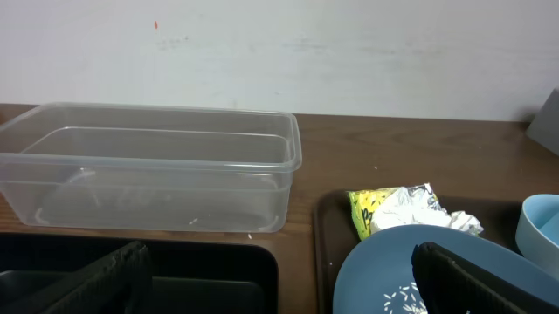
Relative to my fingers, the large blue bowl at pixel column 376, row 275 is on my right.
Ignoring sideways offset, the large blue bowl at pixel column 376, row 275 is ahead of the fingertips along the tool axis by 0.113 m.
